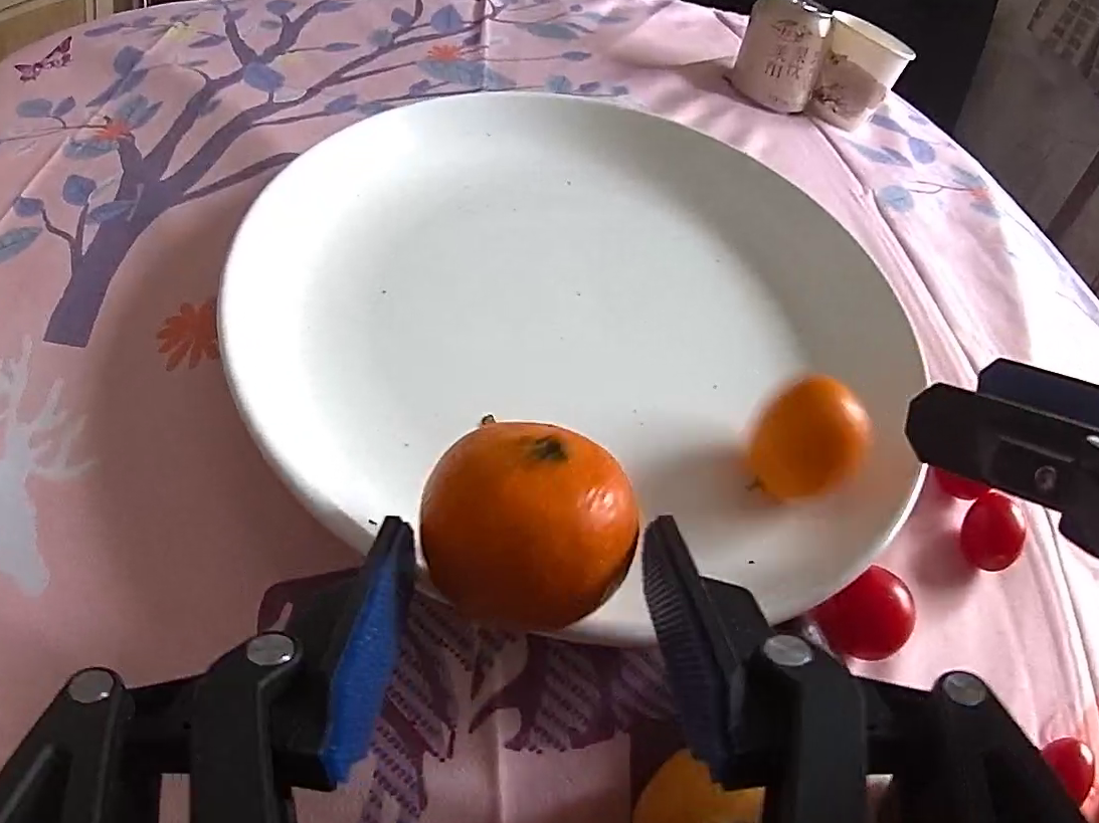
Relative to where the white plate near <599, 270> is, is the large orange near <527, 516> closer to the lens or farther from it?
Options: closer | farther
closer

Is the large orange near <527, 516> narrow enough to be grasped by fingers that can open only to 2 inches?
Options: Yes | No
Yes

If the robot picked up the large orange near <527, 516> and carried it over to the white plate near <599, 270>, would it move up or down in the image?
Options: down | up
up

